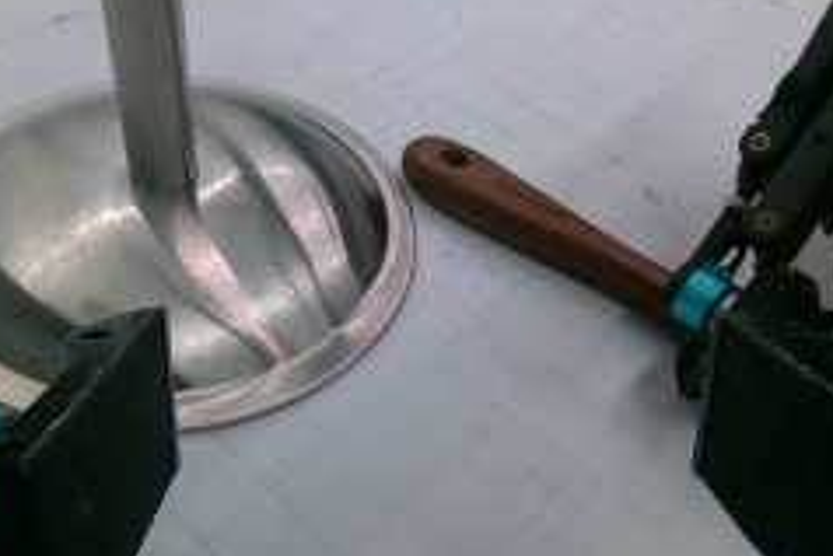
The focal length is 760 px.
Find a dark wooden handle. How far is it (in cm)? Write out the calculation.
Pixel: (460, 180)
Endpoints: (536, 255), (564, 206)
Size in pixels = √((564 - 536)² + (255 - 206)²) = 56 px
Real size ≈ 1.7 cm
Depth = focal length × real size / size in pixels = 760 × 1.7 / 56 = 23.1 cm
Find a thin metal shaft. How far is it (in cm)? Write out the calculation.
Pixel: (155, 64)
Endpoints: (110, 46), (184, 39)
Size in pixels = √((184 - 110)² + (46 - 39)²) = 74 px
Real size ≈ 1.7 cm
Depth = focal length × real size / size in pixels = 760 × 1.7 / 74 = 17.5 cm
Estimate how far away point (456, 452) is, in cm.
18.9
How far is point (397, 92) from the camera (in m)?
0.287
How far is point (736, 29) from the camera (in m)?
0.350
